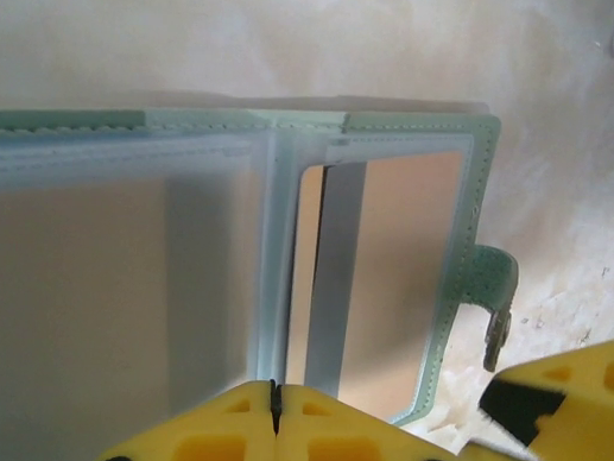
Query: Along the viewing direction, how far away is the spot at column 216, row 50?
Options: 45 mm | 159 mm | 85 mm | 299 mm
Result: 85 mm
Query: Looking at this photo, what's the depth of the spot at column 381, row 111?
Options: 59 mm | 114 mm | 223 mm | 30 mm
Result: 114 mm
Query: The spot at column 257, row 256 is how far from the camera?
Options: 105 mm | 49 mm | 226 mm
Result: 105 mm
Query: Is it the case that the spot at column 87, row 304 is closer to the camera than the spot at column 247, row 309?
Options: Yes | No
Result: Yes
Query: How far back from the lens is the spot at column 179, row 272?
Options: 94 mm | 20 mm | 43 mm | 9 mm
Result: 94 mm
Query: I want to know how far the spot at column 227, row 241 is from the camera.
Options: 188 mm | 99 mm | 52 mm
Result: 99 mm
